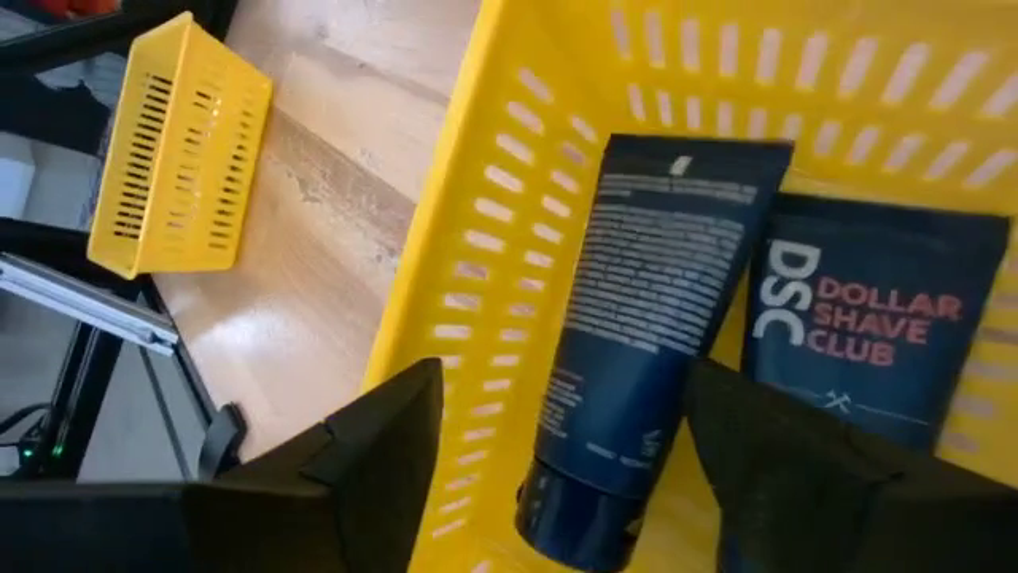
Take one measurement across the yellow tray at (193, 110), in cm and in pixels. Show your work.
Physical size ≈ 13.7 cm
Opposite edges: (157, 271), (208, 36)
Size in pixels = √((208 - 157)² + (271 - 36)²) = 240 px
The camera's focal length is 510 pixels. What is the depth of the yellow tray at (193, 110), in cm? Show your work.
Depth = focal length · physical size / size in pixels = 510 · 13.7 / 240 = 29.1 cm
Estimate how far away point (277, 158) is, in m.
0.312
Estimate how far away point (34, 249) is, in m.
0.375
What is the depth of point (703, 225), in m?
0.113
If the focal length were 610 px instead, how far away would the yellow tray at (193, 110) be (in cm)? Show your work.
Depth = focal length · physical size / size in pixels = 610 · 13.7 / 240 = 34.8 cm
